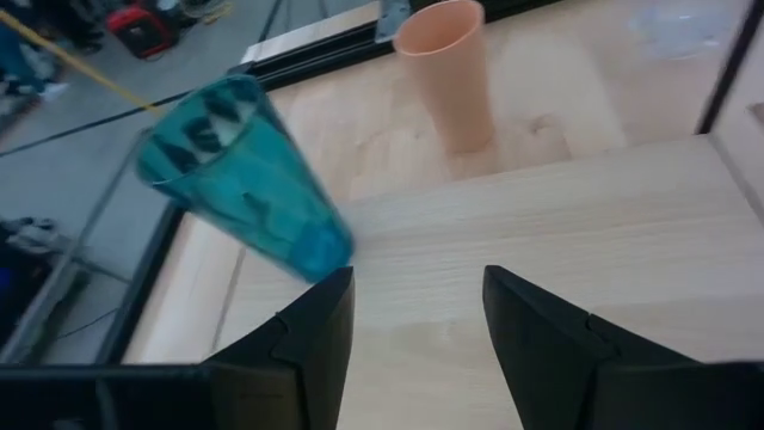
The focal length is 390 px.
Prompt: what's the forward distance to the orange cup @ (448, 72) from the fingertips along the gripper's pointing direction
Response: 253 mm.

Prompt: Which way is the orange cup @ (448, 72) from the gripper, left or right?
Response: Right.

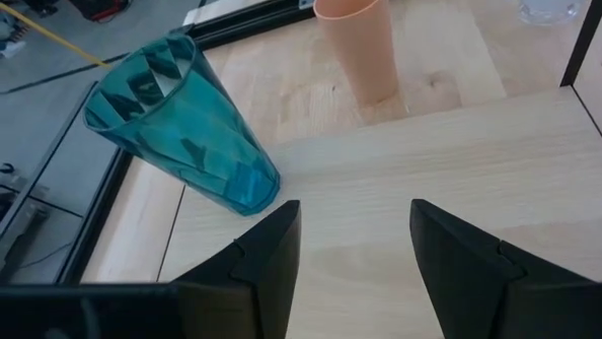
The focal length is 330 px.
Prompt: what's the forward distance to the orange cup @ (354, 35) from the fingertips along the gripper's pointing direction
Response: 255 mm.

